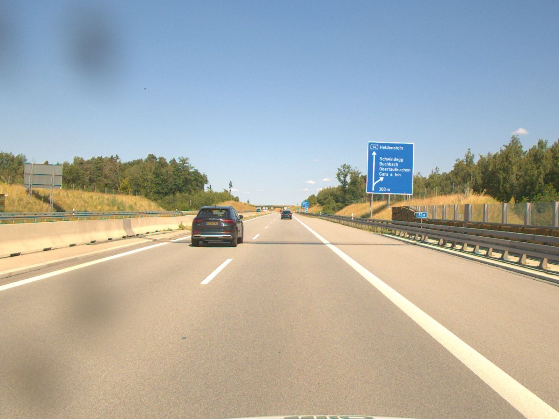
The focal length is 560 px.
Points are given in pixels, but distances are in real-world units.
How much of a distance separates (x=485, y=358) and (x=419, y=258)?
12.1 m

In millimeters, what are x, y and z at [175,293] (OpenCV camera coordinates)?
(-1864, 1439, 10174)

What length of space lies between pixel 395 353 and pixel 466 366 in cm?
79

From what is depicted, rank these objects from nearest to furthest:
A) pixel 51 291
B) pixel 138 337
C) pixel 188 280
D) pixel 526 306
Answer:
1. pixel 138 337
2. pixel 526 306
3. pixel 51 291
4. pixel 188 280

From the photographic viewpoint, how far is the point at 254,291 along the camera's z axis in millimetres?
10556

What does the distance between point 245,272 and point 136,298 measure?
453cm

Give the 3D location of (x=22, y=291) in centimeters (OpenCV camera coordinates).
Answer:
(-468, 141, 1045)

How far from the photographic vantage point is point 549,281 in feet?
39.9

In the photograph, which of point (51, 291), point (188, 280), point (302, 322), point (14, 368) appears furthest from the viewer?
point (188, 280)

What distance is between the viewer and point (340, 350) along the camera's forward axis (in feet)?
20.3

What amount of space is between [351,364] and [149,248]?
16947 millimetres

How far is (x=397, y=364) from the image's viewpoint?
5.71m

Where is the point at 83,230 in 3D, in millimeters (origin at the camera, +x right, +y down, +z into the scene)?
(-7017, 737, 20462)

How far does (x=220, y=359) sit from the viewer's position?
581 centimetres

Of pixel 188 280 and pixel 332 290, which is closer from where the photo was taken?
pixel 332 290

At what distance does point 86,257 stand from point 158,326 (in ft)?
34.8

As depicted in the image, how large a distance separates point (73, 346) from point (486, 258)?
13917 mm

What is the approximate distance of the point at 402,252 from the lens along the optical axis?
2042 cm

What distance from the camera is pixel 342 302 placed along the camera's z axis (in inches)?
374

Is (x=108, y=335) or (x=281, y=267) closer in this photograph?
(x=108, y=335)

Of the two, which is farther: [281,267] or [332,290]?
[281,267]

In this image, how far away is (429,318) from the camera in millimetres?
8004

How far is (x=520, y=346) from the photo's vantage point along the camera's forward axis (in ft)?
21.0
